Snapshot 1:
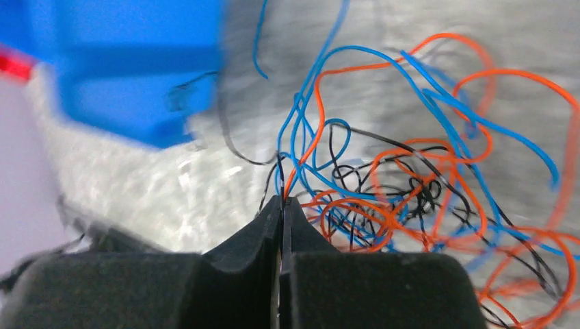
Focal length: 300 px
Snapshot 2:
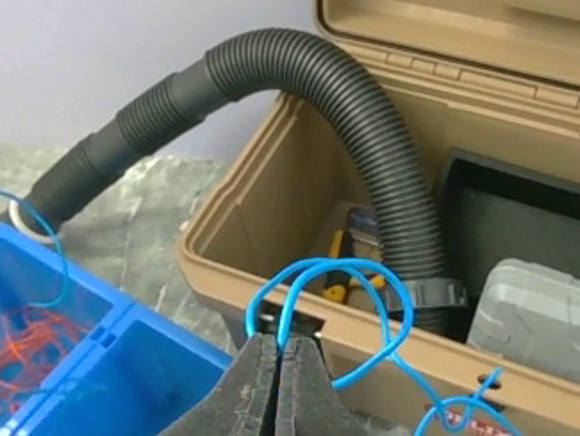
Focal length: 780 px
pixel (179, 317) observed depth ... 69.6 cm.
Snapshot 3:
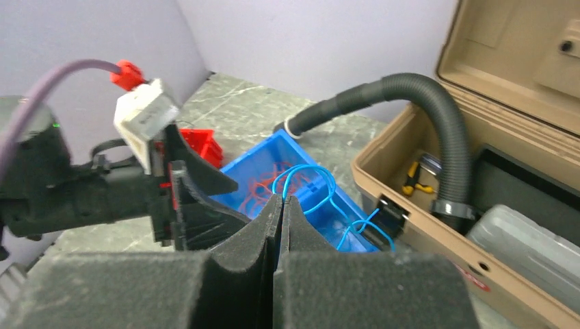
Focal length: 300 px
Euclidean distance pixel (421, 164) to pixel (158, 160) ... 53.3 cm.
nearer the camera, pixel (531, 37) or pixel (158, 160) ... Pixel (158, 160).
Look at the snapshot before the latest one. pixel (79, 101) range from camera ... 79.9 cm.
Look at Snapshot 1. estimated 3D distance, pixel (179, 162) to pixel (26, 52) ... 15.2 cm.
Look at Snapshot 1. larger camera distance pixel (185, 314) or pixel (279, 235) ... Pixel (279, 235).
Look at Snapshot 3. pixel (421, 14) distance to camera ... 49.3 cm.
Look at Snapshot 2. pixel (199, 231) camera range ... 53.1 cm.
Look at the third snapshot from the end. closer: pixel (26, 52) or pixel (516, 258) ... Pixel (516, 258).
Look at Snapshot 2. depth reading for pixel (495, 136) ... 59.4 cm.
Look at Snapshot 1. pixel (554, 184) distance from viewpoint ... 13.1 cm.
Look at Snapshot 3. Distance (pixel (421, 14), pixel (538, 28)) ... 16.6 cm.
